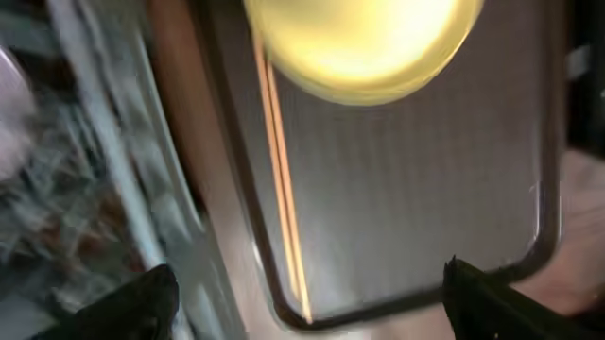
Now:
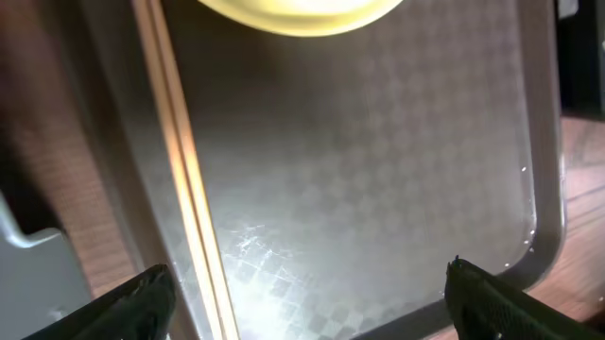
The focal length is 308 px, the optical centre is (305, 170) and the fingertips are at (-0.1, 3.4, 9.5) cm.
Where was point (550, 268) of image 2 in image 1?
[544, 266]
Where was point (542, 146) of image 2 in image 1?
[549, 170]
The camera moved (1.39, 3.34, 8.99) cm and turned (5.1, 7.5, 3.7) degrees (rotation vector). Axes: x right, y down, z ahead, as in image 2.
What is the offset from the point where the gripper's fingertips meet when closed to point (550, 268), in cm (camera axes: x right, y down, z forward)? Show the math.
In image 1: (544, 266)
Lens distortion: small
Without the rotation = (544, 266) rotated by (-5.1, -7.5, -3.7) degrees = (497, 273)
Disparity in x = 497 - 550 = -53 px
Pixels from centre = 497 - 305 = 192 px
Depth = (focal length * move right - pixels from centre * move ahead) / disparity = (308 * 1.39 - 192 * 8.99) / (-53) = (428.12 - 1726.08) / (-53) = -1297.96 / (-53) = 24.5 cm
Right of the camera ~ 19.8 cm
Down from the camera ~ 7.9 cm
Offset = (right, down, depth) - fingertips = (19.8, 7.9, 24.5) - (-0.1, 3.4, 9.5) = (19.9, 4.5, 15.0) cm
Is that point where the fingertips would close? no
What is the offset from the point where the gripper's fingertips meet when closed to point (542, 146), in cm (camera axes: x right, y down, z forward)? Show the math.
In image 1: (549, 170)
Lens distortion: small
Without the rotation = (549, 170) rotated by (-5.1, -7.5, -3.7) degrees = (490, 183)
Disparity in x = 490 - 542 = -52 px
Pixels from centre = 490 - 305 = 185 px
Depth = (focal length * move right - pixels from centre * move ahead) / disparity = (308 * 1.39 - 185 * 8.99) / (-52) = (428.12 - 1663.15) / (-52) = -1235.03 / (-52) = 23.8 cm
Right of the camera ~ 18.6 cm
Down from the camera ~ -1.8 cm
Offset = (right, down, depth) - fingertips = (18.6, -1.8, 23.8) - (-0.1, 3.4, 9.5) = (18.7, -5.2, 14.3) cm
Is that point where the fingertips would close? no
